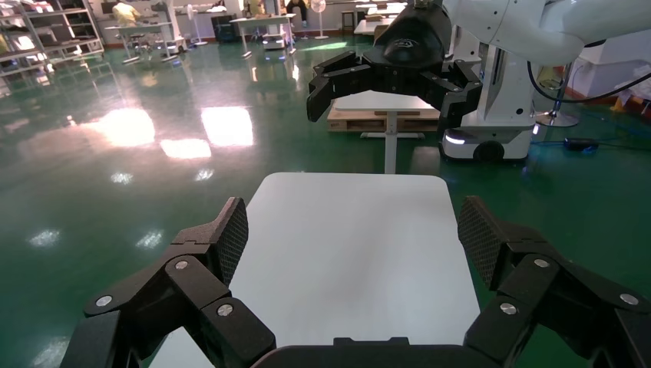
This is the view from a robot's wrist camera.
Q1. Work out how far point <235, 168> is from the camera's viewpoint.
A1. Around 2.49m.

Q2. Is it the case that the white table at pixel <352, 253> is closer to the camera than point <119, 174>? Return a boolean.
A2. true

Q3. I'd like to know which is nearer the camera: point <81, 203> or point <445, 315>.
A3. That's point <445, 315>.

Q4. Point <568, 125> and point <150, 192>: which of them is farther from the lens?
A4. Point <568, 125> is further away.

